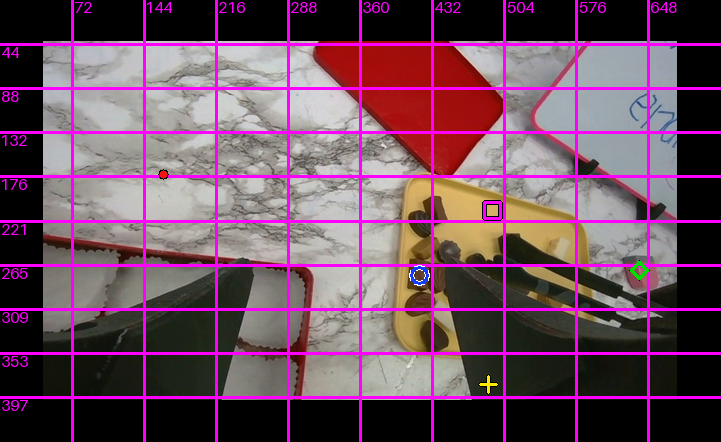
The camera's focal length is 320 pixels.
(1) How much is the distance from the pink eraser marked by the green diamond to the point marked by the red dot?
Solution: 668 mm
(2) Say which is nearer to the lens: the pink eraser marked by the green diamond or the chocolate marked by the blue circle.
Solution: The chocolate
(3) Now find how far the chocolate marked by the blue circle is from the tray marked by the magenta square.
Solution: 160 mm
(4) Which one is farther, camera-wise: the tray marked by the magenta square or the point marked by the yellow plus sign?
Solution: The tray marked by the magenta square
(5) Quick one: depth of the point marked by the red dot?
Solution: 324 mm
